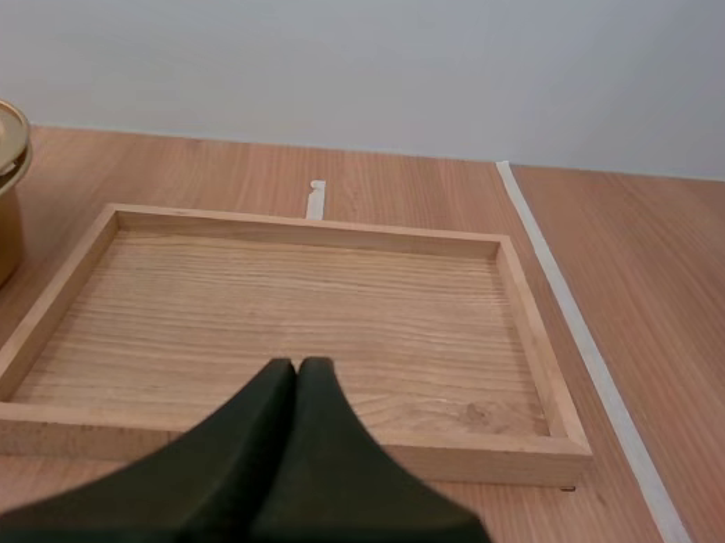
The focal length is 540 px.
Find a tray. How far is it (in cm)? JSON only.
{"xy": [171, 304], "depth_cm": 29.5}
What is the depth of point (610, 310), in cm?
33.5
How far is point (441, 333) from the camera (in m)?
0.298
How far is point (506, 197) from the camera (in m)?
0.439
